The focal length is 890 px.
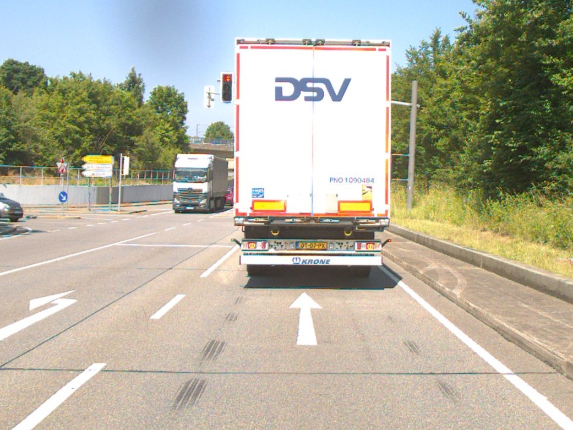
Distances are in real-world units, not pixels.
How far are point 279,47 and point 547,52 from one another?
41.2 ft

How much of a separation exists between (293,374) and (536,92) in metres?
20.0

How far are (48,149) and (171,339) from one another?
64922 mm

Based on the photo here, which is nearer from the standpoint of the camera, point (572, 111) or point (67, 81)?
point (572, 111)

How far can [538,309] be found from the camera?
11629 millimetres

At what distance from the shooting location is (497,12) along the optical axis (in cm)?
2410

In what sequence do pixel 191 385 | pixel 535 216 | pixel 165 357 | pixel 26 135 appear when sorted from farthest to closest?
1. pixel 26 135
2. pixel 535 216
3. pixel 165 357
4. pixel 191 385

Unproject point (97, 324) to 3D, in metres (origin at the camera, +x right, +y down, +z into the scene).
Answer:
(-2.25, 1.24, 10.72)

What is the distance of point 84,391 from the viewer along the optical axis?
7116 mm

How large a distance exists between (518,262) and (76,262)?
998cm

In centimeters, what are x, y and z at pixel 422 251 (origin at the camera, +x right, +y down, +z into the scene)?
(366, 95, 2383)

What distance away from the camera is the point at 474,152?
33655 millimetres

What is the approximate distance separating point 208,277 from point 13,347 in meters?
7.95

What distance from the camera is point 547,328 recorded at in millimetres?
9790

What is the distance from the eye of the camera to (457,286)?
14.6m

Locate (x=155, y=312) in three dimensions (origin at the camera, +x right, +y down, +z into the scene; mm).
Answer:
(-1741, 1235, 11980)

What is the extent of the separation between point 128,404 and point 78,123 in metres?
71.2

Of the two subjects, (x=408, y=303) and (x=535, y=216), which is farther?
(x=535, y=216)

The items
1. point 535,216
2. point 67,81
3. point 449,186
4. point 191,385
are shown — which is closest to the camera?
point 191,385

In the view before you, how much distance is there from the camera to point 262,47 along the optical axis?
14375 millimetres

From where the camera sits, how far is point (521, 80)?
2655 cm

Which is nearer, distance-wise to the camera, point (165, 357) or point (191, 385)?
point (191, 385)

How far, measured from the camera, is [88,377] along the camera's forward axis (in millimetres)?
7679
